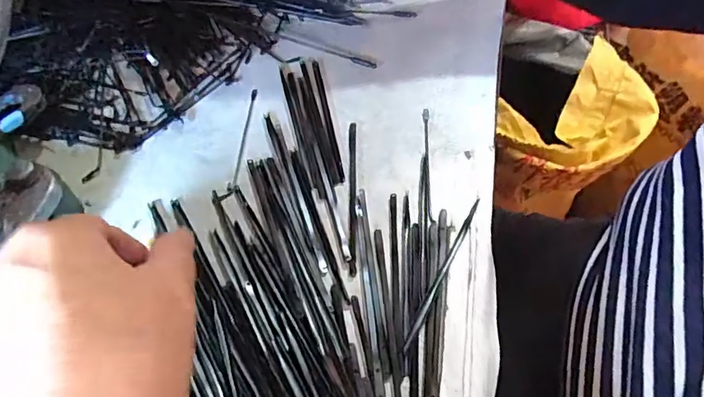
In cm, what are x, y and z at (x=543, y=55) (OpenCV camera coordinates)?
(29.5, -22.0, 74.8)

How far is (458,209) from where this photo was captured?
0.875 feet

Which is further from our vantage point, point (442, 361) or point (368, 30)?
point (368, 30)

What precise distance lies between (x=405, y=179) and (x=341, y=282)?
2.88 inches

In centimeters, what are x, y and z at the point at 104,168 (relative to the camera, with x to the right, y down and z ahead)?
(-14.2, -1.7, 27.8)

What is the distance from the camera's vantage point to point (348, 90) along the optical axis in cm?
32.0

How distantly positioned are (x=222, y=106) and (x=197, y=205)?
0.239 ft

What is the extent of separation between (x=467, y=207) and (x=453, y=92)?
0.310 feet

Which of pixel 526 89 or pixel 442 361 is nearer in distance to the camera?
pixel 442 361

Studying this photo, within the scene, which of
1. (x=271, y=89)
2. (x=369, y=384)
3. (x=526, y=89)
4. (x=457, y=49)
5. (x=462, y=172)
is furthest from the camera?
(x=526, y=89)

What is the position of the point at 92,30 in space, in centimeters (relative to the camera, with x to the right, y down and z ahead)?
(-17.3, -11.1, 32.3)

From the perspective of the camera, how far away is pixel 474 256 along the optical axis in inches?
9.81

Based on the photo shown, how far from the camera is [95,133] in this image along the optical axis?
289 mm

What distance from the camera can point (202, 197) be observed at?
0.267 meters

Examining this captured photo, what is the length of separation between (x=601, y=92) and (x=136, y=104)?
63.4 centimetres

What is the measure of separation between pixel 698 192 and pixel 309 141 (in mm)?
197

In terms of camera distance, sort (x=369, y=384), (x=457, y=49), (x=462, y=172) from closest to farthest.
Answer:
(x=369, y=384) → (x=462, y=172) → (x=457, y=49)

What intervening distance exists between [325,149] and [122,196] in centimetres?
11.7

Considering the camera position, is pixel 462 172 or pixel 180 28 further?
pixel 180 28

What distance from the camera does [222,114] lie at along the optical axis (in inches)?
11.83

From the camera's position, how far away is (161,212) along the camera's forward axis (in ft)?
0.867

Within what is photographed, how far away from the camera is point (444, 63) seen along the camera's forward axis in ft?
1.110

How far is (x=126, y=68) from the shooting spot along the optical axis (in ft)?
1.037
